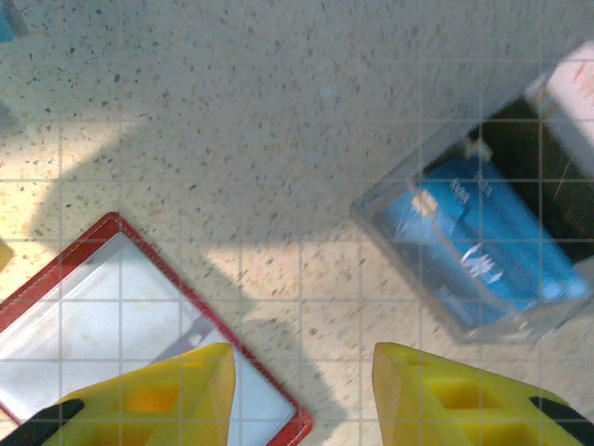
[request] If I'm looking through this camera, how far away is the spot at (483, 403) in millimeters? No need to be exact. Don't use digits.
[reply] sixty-seven millimetres
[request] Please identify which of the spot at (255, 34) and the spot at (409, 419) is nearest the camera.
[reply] the spot at (409, 419)
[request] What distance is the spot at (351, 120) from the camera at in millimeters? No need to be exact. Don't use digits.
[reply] two hundred fourteen millimetres
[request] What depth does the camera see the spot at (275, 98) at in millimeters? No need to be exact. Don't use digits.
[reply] two hundred nine millimetres
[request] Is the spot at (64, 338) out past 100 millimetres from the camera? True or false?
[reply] true
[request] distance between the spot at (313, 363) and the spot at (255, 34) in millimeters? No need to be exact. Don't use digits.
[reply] one hundred ninety-one millimetres
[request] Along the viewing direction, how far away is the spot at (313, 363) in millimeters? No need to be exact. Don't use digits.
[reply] two hundred two millimetres
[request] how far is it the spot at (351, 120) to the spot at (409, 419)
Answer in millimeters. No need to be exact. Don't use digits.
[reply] one hundred seventy-nine millimetres
